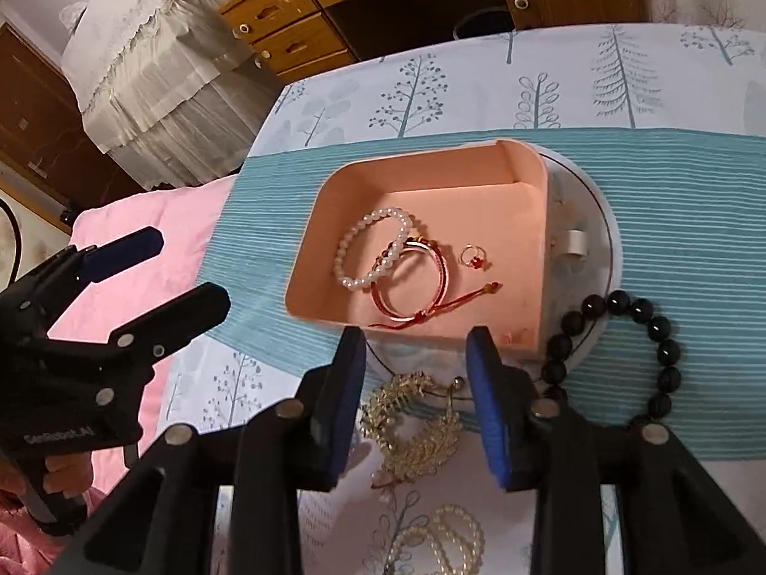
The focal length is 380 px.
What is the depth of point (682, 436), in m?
0.151
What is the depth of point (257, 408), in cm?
28.0
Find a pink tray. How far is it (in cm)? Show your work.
Pixel: (476, 194)
Edge pixels: (411, 337), (437, 150)
Size in the image = √((437 − 411)² + (337 − 150)²) = 189 px
True size ≈ 13.2 cm
Depth = focal length × true size / size in the image = 380 × 13.2 / 189 = 26.5 cm
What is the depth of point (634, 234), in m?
0.217
